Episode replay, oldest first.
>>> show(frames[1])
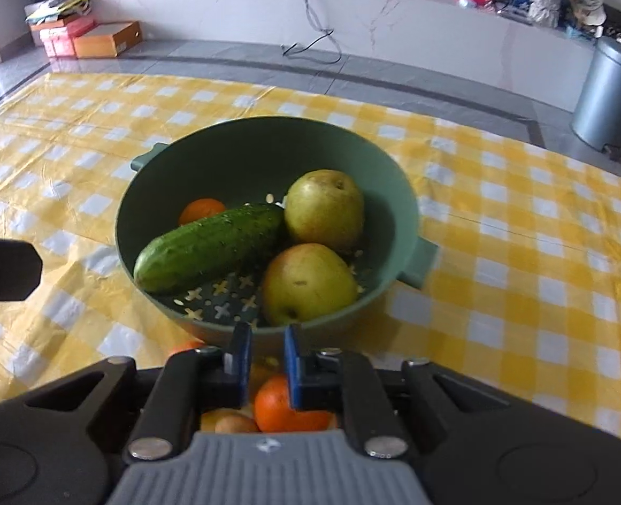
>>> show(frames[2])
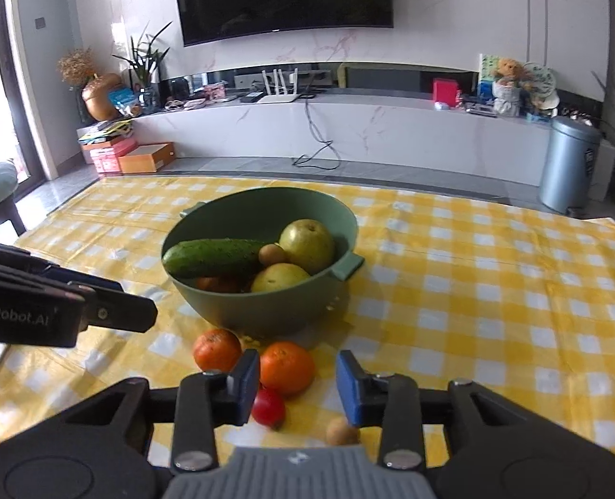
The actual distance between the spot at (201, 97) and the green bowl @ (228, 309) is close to 213.2 cm.
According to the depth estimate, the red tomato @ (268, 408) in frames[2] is 24.6 cm from the camera.
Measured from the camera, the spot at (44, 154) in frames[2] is 209.8 cm away.
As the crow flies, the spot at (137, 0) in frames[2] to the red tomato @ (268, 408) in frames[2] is 250.7 cm.
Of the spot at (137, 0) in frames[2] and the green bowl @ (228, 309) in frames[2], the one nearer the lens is the green bowl @ (228, 309) in frames[2].
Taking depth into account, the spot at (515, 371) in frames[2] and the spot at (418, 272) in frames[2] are 16.2 cm apart.
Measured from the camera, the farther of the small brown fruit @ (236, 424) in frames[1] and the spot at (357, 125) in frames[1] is the spot at (357, 125) in frames[1].
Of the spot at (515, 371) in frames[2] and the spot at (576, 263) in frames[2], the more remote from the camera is the spot at (576, 263) in frames[2].
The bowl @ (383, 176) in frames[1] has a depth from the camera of 28.1 cm.
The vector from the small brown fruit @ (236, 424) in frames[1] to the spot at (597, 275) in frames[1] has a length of 33.9 cm.
